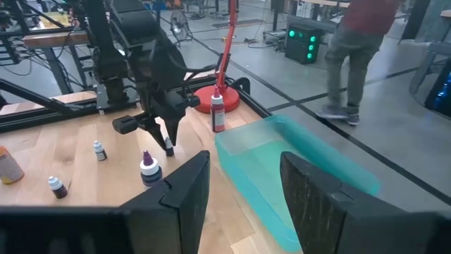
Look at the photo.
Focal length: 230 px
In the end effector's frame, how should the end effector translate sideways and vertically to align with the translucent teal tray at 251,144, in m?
0.051 right; 0.172 down
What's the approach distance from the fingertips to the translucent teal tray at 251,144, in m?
0.390
